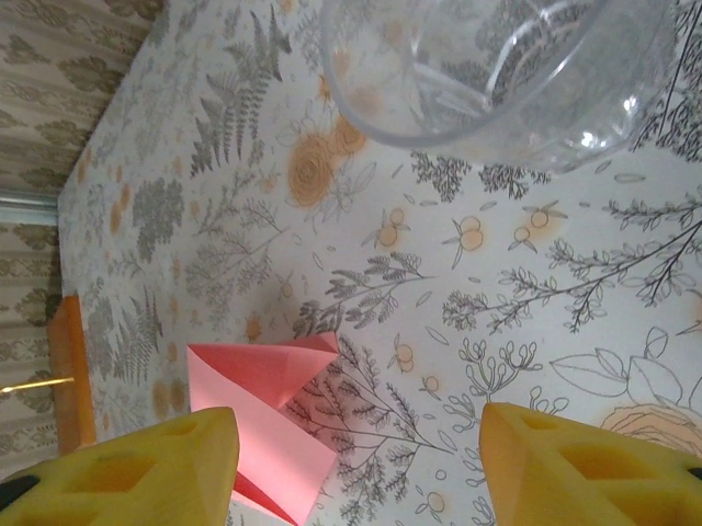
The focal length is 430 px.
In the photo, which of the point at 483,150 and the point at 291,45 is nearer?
the point at 483,150

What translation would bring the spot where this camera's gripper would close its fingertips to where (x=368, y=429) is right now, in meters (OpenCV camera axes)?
(0.006, 0.054, 0.136)

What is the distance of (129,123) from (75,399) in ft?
1.23

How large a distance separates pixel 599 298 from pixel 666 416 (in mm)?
43

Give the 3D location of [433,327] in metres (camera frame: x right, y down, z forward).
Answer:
(0.038, 0.030, 0.202)

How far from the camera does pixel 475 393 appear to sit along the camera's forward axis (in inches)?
7.34

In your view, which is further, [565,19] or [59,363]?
[59,363]

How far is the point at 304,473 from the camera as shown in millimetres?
224

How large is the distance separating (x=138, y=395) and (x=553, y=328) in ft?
1.44

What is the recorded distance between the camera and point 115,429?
1.656 ft

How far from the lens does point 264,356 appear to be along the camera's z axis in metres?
0.23

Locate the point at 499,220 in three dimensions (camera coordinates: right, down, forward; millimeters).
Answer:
(62, -18, 181)

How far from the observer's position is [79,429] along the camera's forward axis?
559 millimetres

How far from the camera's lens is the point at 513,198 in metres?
0.18

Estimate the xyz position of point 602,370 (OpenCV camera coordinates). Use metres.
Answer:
(0.089, 0.039, 0.152)

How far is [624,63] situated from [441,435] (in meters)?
0.16

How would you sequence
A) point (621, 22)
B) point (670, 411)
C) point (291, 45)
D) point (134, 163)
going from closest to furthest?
point (621, 22) < point (670, 411) < point (291, 45) < point (134, 163)

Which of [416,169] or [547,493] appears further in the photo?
[416,169]

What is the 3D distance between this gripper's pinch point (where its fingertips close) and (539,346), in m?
0.10

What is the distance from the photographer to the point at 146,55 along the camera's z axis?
1.524ft

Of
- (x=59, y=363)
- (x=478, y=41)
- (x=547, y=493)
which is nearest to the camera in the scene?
(x=547, y=493)

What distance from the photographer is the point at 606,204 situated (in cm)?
15.3

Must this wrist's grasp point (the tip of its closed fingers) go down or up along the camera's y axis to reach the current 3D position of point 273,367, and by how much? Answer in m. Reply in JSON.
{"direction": "down", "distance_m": 0.020}

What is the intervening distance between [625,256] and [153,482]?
155mm

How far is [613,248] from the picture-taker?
15.1 centimetres

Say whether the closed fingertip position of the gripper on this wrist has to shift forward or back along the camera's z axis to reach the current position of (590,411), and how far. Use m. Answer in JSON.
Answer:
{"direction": "forward", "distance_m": 0.062}

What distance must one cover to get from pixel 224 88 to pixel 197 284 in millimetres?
164
